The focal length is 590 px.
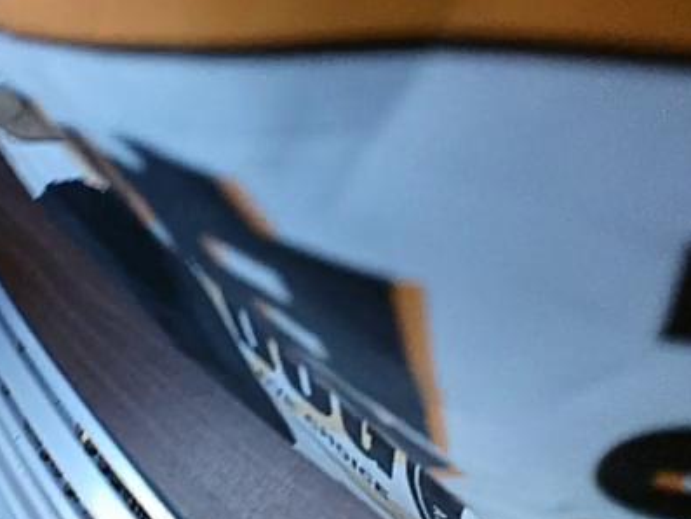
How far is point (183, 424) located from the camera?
0.291m

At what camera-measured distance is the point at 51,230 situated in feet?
1.288

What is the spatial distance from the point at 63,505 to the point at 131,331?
0.112m

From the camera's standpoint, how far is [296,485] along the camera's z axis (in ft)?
0.845

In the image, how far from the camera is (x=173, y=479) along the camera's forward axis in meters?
0.279

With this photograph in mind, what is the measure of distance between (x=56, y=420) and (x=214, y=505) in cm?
12.7

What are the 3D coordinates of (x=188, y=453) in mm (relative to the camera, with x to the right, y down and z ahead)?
(-78, 99, 282)

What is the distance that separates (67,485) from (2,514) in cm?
6.0

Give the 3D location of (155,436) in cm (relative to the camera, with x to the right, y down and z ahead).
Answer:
(-9.9, 9.5, 29.3)

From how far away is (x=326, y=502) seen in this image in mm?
250

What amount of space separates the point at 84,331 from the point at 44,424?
0.212 ft

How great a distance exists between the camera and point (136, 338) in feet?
1.064

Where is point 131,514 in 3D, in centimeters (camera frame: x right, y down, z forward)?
(-11.0, 13.6, 27.8)

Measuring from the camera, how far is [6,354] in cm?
36.0

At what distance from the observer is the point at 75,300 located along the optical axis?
1.164 feet

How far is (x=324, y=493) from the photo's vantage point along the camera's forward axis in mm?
251
